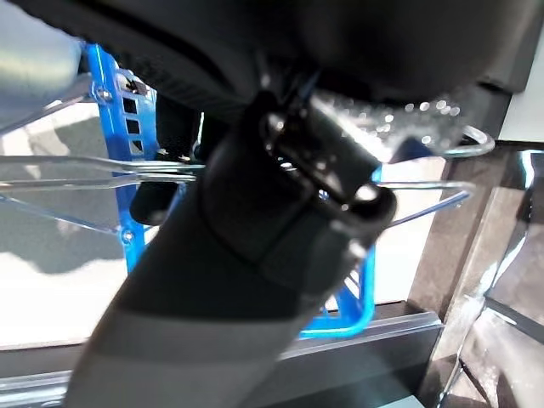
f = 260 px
[request] Could you estimate how far point (314,375) is from the camera?
[reply] roughly 64.9 centimetres
[request] How far does point (92,130) lie from the point of view of this shot?
[reply] roughly 46.3 centimetres
[request] How much farther than point (99,247) is point (530,172) from the camera?
[reply] roughly 17.6 centimetres
[request] What depth does the camera see point (322,379) at?
[reply] roughly 66.7 centimetres
[request] Measure how far point (99,247) and point (314,375) are from each other.
[reply] roughly 58.2 centimetres
